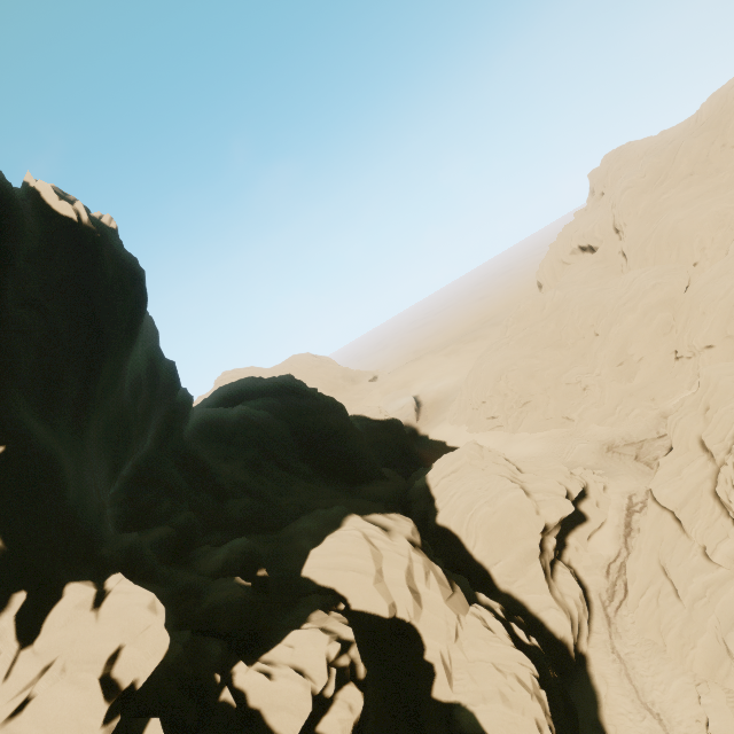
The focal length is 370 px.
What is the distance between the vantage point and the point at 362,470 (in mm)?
38750

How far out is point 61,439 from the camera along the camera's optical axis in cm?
1367

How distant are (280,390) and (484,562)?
94.9ft

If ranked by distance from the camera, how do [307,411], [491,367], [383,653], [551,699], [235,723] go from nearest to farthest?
[235,723]
[383,653]
[551,699]
[307,411]
[491,367]

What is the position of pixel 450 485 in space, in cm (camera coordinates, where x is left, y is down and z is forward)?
(-736, 1050, 3247)

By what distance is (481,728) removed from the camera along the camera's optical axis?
14680 mm

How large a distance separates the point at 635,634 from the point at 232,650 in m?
27.3

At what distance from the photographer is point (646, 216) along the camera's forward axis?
5244cm

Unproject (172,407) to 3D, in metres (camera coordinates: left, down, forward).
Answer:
(13.80, 2.89, 26.06)

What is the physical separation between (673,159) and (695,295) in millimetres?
24972

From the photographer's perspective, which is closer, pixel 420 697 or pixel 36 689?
pixel 36 689

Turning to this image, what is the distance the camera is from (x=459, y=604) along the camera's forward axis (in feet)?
64.5

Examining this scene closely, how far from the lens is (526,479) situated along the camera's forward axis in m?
29.6

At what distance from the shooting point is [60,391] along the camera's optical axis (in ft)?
48.9

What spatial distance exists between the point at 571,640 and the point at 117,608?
85.7ft

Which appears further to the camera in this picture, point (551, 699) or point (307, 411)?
point (307, 411)

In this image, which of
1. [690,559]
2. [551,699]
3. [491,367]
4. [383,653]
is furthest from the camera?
[491,367]

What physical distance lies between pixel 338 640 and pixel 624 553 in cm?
2830

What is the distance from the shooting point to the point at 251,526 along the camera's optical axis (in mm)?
21969

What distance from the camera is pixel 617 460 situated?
3947 centimetres

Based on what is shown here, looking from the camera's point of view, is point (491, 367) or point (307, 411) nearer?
point (307, 411)

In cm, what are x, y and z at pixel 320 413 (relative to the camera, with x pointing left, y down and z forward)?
(541, 541, 4275)

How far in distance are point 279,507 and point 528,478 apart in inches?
772
